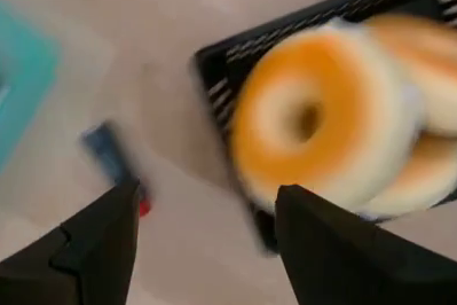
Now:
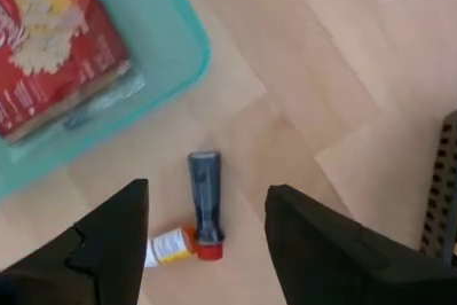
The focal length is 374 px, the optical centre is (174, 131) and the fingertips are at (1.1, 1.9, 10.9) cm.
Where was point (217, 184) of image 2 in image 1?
[115, 150]
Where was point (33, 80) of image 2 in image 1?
out of view
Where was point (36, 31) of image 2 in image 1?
out of view
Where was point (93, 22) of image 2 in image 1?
out of view
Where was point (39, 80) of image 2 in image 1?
out of view
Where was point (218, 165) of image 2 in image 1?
[108, 133]
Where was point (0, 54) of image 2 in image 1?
out of view
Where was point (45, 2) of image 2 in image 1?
out of view
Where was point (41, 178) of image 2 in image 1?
out of view
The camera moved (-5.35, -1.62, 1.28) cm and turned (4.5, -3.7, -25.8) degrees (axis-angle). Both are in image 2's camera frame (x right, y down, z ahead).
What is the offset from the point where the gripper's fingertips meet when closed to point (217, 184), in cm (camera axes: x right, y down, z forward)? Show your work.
Match in image 1: (115, 150)
Lens distortion: small
Without the rotation = (115, 150) rotated by (-4.5, 3.7, 25.8) degrees = (130, 156)
Disparity in x = 130 − 217 = -87 px
Pixels from centre = 130 − 174 = -44 px
Depth = (focal length × move right − pixels from centre × move ahead) / disparity = (374 × (-5.35) − (-44) × 1.28) / (-87) = (-2000.9 − (-56.32)) / (-87) = -1944.58 / (-87) = 22.4 cm
Right of the camera = (x − centre x) × depth / focal length = (217 − 174) × 22.4 / 374 = 2.6 cm
Down from the camera = (y − centre y) × depth / focal length = (184 − 131) × 22.4 / 374 = 3.2 cm
Offset = (right, down, depth) − fingertips = (2.6, 3.2, 22.4) − (1.1, 1.9, 10.9) = (1.5, 1.3, 11.5) cm
Between the fingers? no
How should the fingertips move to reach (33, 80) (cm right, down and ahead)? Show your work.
Match in image 1: out of view, so can't triangulate
Depth ≈ 24.0 cm
Right of the camera = (x − centre x) × depth / focal length = (33 − 174) × 24.0 / 374 = -9.0 cm
Down from the camera = (y − centre y) × depth / focal length = (80 − 131) × 24.0 / 374 = -3.3 cm
Offset = (right, down, depth) − fingertips = (-9.0, -3.3, 24.0) − (1.1, 1.9, 10.9) = (-10.1, -5.2, 13.1) cm
Between the fingers? no
